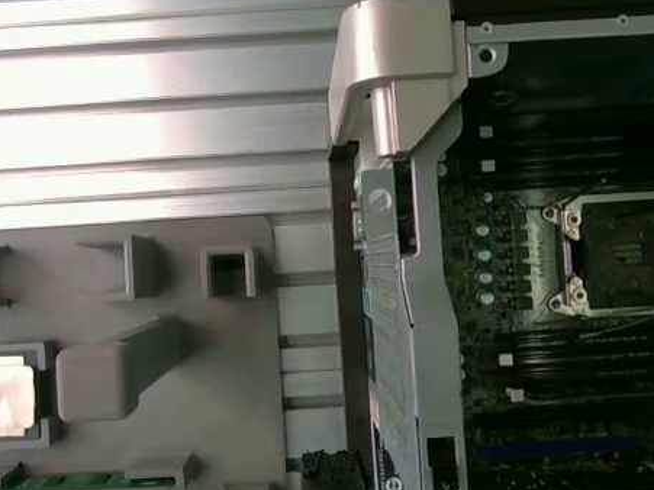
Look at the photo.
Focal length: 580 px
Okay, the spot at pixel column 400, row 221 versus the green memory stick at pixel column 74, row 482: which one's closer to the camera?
The spot at pixel column 400, row 221 is closer to the camera.
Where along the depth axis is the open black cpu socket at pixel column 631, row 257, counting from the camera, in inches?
Somewhere near 14.2 inches.
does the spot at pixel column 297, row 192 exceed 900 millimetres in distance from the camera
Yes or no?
no
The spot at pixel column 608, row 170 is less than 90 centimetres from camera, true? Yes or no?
yes
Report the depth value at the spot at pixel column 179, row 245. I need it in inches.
The spot at pixel column 179, row 245 sits about 14.4 inches away.
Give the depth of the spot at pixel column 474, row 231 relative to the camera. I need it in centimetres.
I'd estimate 35.5 centimetres.
